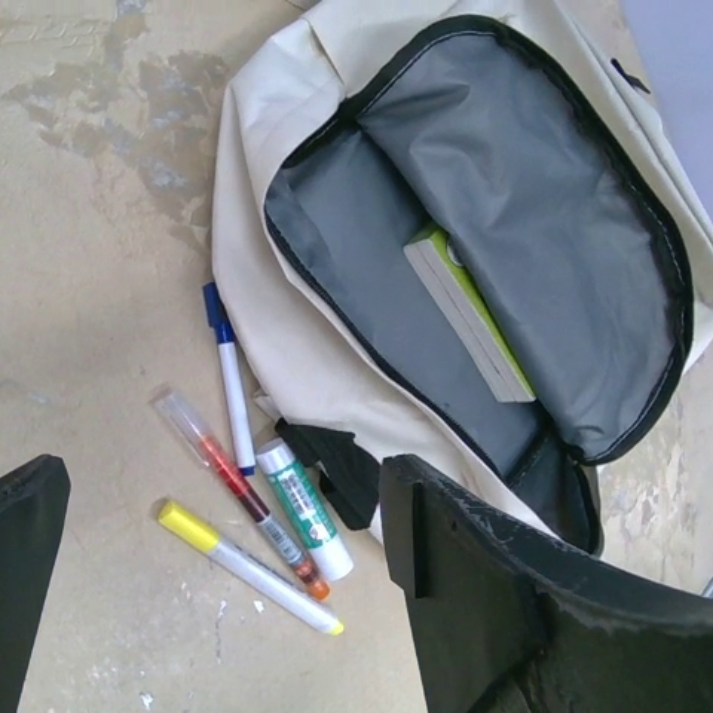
### Which is closer to your fingertips, the green-edged notebook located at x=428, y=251 or the blue pen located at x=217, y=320?
blue pen

